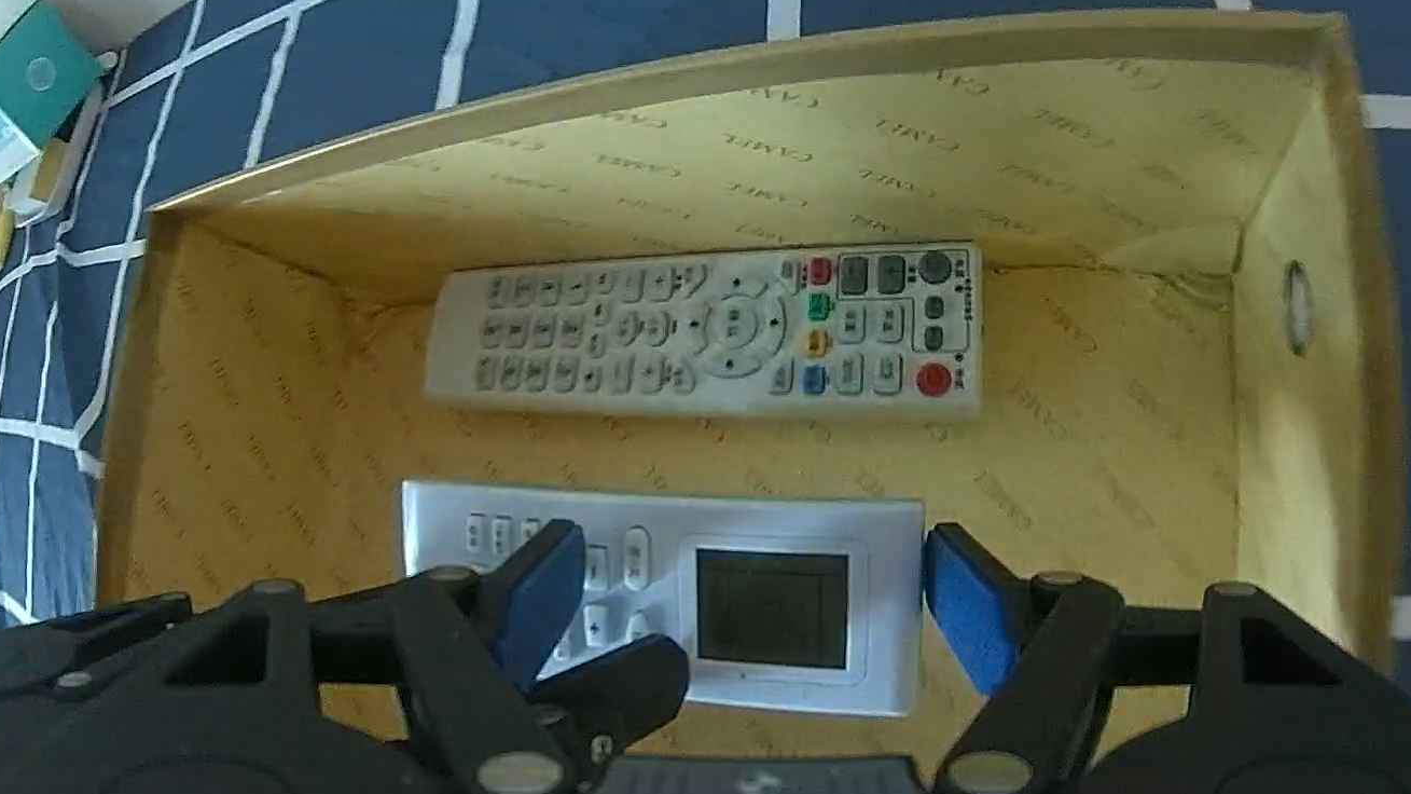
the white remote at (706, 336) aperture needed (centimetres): 5
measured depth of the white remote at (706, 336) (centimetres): 22
